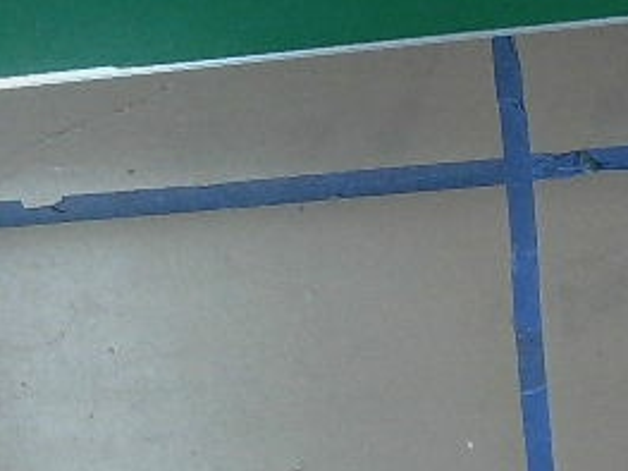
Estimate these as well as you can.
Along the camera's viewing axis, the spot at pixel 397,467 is 42.8 centimeters out.
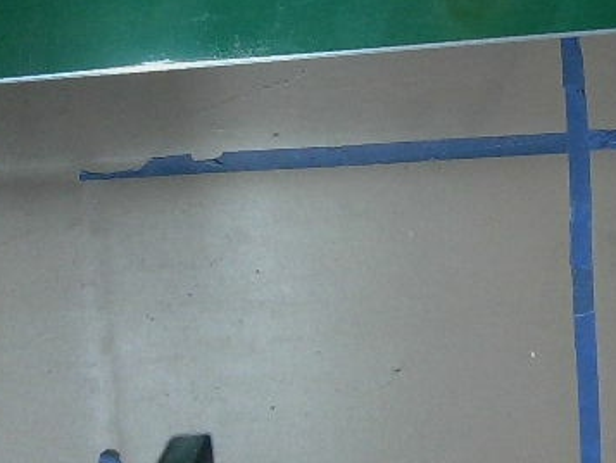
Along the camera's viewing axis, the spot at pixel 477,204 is 38.2 centimeters out.
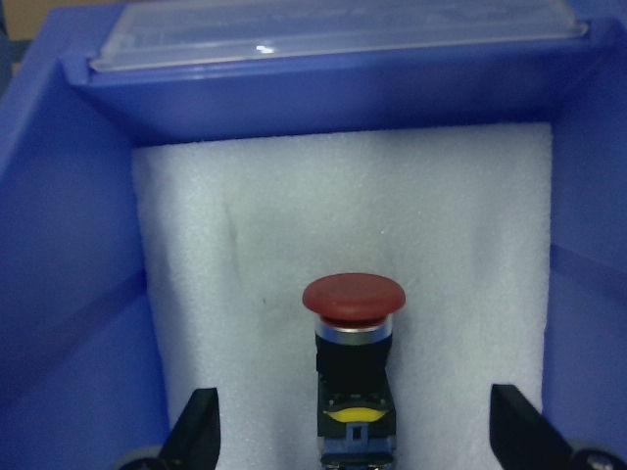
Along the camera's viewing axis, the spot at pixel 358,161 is 19.8 centimeters out.
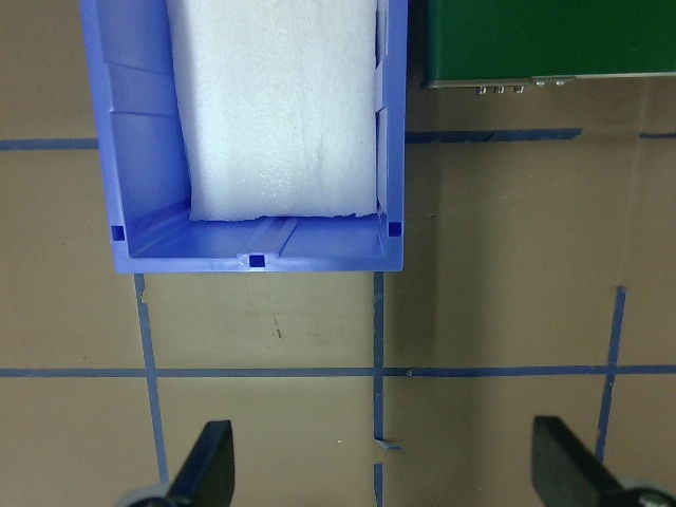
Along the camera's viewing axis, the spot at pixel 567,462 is 11.5 centimeters out.
